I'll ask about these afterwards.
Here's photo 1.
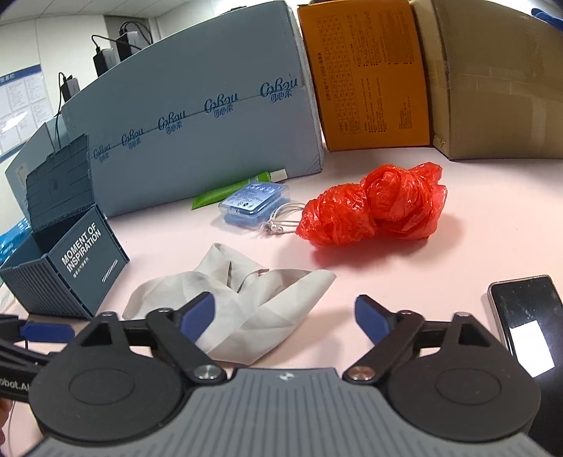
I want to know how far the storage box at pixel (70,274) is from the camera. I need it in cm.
The camera is 20.9 centimeters from the storage box at pixel (70,274).
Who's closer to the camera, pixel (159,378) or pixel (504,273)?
Pixel (159,378) is in front.
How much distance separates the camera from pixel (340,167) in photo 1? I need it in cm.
Roughly 40.0 centimeters.
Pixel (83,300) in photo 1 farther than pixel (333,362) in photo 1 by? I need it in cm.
Looks like 6.9 centimeters.
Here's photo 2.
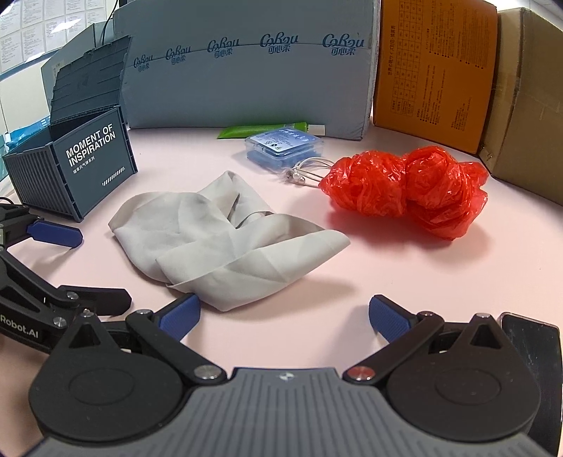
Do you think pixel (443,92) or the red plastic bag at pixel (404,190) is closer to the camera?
The red plastic bag at pixel (404,190) is closer.
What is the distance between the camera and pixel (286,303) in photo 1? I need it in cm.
About 16.6 centimeters.
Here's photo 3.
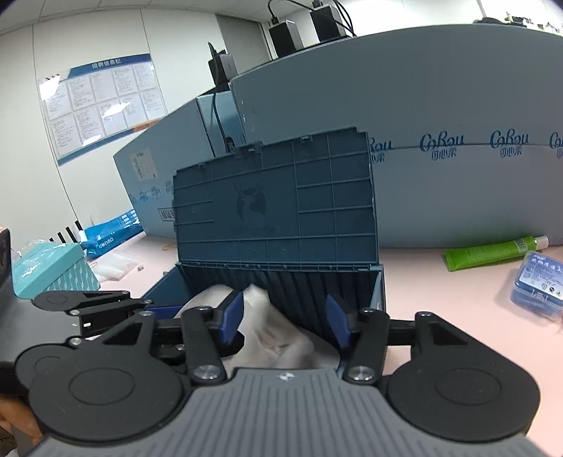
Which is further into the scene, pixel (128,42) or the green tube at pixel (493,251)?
That's pixel (128,42).
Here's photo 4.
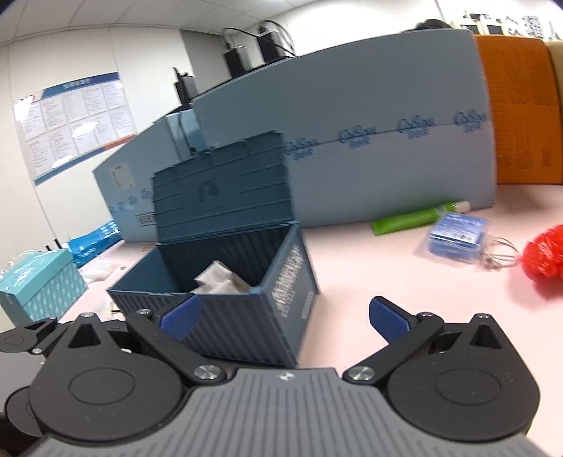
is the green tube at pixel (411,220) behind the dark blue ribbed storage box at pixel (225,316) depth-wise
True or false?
true
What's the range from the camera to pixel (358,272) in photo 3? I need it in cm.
Roughly 17.6 centimeters.
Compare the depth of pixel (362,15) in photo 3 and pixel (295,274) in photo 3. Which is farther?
Pixel (362,15) in photo 3 is farther.
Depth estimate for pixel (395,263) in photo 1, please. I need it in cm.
Roughly 21.0 centimeters.
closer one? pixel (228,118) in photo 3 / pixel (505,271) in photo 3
Looks like pixel (505,271) in photo 3.
